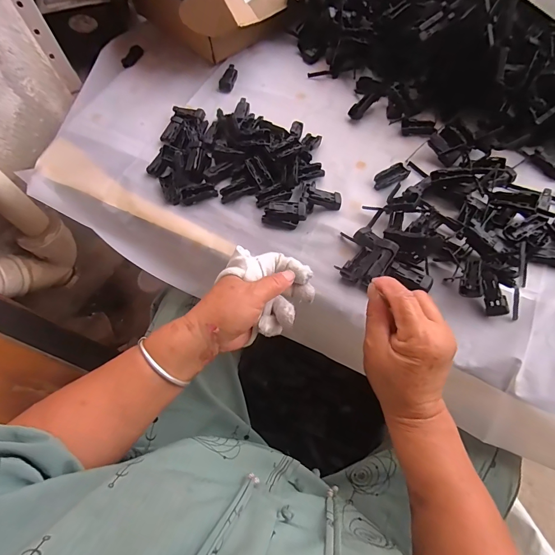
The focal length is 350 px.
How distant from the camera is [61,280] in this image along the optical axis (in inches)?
27.43

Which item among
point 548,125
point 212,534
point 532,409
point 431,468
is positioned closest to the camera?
point 212,534

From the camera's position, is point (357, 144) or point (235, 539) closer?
point (235, 539)

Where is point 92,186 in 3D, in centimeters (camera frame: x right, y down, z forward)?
(-25.8, -12.7, 48.2)

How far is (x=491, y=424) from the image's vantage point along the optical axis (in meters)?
0.35

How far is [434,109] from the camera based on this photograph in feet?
1.67

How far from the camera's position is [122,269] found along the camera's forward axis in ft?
3.08

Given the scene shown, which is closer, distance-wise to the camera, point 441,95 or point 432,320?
point 432,320

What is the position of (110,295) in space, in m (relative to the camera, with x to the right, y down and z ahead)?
(-0.448, 0.047, 0.926)

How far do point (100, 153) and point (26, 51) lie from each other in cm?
19.3

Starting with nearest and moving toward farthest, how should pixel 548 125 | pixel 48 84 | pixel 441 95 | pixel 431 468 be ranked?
pixel 431 468 → pixel 548 125 → pixel 441 95 → pixel 48 84

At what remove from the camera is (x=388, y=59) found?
20.91 inches

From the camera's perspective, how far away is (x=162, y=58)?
0.60 metres

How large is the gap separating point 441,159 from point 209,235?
0.32 m

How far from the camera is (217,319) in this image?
1.025ft

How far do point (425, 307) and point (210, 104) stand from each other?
0.46 metres

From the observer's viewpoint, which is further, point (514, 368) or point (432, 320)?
point (514, 368)

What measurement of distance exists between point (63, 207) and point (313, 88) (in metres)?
0.41

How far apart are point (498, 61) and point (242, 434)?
0.57 m

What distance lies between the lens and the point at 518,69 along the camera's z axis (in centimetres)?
42.9

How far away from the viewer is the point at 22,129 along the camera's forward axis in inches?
22.51

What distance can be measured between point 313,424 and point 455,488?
0.26m

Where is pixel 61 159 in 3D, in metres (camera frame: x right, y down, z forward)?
(-0.316, -0.173, 0.506)
